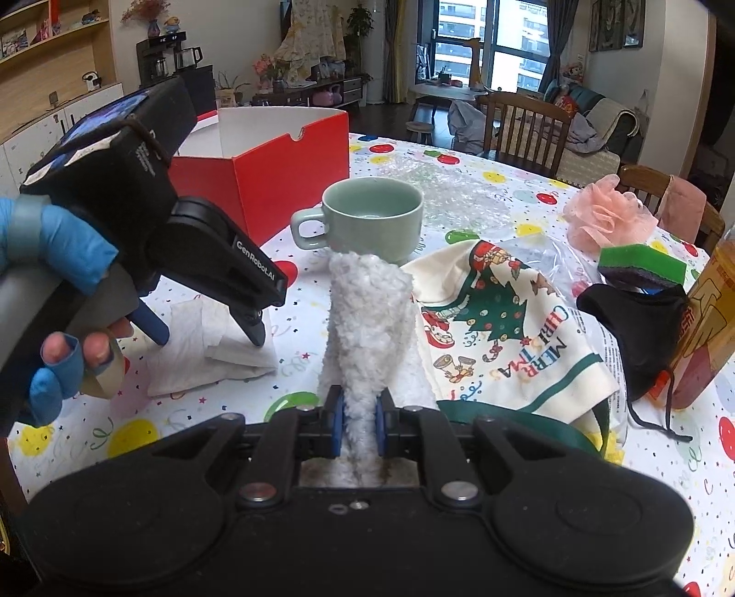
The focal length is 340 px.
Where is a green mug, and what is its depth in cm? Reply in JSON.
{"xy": [379, 231], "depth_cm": 26.0}
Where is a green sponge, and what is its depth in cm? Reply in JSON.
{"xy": [639, 266], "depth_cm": 23.3}
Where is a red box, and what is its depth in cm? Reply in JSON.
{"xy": [264, 164], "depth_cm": 31.1}
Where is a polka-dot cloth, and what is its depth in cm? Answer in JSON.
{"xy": [93, 430], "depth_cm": 19.6}
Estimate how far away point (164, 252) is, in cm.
14.0
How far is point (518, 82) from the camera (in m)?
3.53
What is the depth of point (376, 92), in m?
4.06
